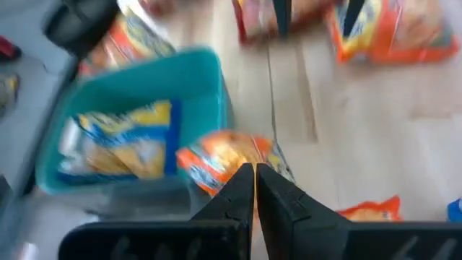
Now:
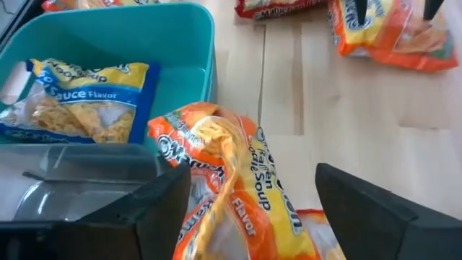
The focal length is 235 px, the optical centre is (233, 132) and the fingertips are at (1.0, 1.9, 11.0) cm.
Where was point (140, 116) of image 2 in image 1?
[170, 148]
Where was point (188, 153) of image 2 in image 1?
[213, 177]
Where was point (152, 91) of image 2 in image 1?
[177, 124]
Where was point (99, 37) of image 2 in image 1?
[129, 88]
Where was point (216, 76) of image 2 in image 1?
[229, 100]
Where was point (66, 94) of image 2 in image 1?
[110, 141]
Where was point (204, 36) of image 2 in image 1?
[213, 72]
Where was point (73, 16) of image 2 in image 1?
[108, 79]
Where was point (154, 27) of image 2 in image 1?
[173, 73]
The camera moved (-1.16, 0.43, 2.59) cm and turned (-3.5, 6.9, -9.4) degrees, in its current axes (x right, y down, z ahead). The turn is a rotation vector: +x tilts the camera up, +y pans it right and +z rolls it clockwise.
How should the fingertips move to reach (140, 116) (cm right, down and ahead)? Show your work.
Same point in image 1: (170, 148)
Lens distortion: small
With the camera's turn undone = (170, 148) rotated by (3.5, -6.9, 9.4) degrees = (138, 121)
Parallax in y = 121 − 116 = 5 px, too small to triangulate
Depth by eye ≈ 23.9 cm
Right of the camera = (x − centre x) × depth ÷ focal length = (140 − 233) × 23.9 ÷ 235 = -9.5 cm
Down from the camera = (y − centre y) × depth ÷ focal length = (116 − 132) × 23.9 ÷ 235 = -1.6 cm
From the fingertips = (right, down, depth) − fingertips = (-9.5, -1.6, 23.9) − (1.0, 1.9, 11.0) = (-10.5, -3.5, 12.9) cm
Would closing now pinch that exact spot? no
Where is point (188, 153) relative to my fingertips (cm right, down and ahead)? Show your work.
Same point in image 1: (213, 177)
Lens distortion: small
With the camera's turn undone = (213, 177) rotated by (3.5, -6.9, 9.4) degrees = (178, 157)
Parallax in x = 178 − 188 = -10 px
Pixels from centre = 178 − 233 = -55 px
Depth = (focal length × move right − pixels from centre × move ahead) ÷ parallax = (235 × (-1.16) − (-55) × 2.59) ÷ (-10) = (-272.6 − (-142.45)) ÷ (-10) = -130.15 ÷ (-10) = 13.0 cm
Right of the camera = (x − centre x) × depth ÷ focal length = (188 − 233) × 13.0 ÷ 235 = -2.5 cm
Down from the camera = (y − centre y) × depth ÷ focal length = (153 − 132) × 13.0 ÷ 235 = 1.2 cm
From the fingertips = (right, down, depth) − fingertips = (-2.5, 1.2, 13.0) − (1.0, 1.9, 11.0) = (-3.5, -0.7, 2.0) cm
Would closing now pinch that exact spot? no
